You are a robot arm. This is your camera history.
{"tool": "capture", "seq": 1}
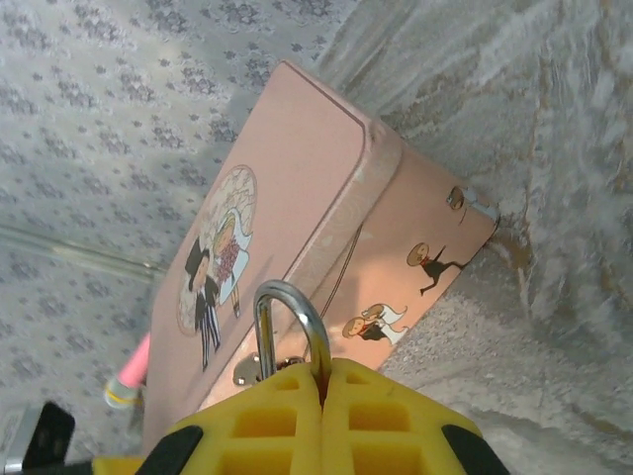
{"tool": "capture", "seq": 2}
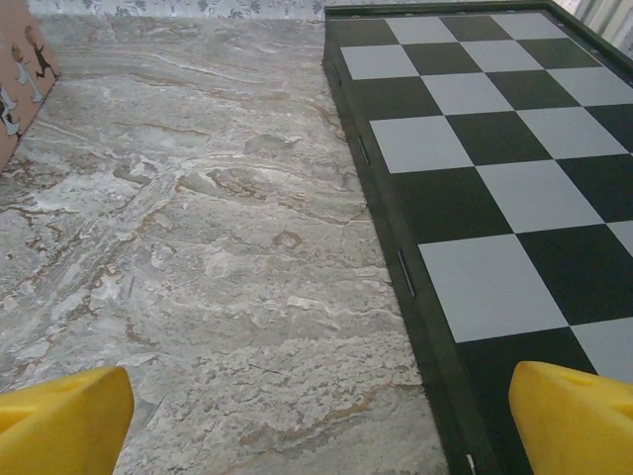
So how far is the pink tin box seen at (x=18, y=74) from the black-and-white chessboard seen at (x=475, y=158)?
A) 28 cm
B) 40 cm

A) 28 cm

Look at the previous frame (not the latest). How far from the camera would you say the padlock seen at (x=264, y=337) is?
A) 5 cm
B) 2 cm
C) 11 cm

C) 11 cm

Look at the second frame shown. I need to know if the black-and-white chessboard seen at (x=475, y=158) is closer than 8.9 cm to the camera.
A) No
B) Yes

A) No

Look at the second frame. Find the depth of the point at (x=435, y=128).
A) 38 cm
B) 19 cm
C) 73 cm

B) 19 cm

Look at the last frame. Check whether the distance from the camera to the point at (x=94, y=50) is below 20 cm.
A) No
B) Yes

A) No

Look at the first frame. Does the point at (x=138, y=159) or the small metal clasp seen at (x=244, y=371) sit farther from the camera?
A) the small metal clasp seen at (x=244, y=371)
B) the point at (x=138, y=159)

B) the point at (x=138, y=159)

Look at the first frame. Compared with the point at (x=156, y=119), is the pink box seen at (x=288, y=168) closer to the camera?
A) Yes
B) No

A) Yes

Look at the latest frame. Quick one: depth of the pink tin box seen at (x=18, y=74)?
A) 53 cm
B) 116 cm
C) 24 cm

C) 24 cm

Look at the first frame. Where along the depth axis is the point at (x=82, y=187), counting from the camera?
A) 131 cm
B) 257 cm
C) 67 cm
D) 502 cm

C) 67 cm

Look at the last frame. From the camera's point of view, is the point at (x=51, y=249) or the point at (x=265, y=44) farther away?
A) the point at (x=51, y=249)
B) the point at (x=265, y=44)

B) the point at (x=265, y=44)

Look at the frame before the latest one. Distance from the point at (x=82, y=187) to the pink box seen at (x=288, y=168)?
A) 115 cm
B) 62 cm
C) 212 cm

B) 62 cm

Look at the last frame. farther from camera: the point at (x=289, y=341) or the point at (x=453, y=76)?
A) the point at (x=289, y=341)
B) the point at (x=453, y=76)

B) the point at (x=453, y=76)

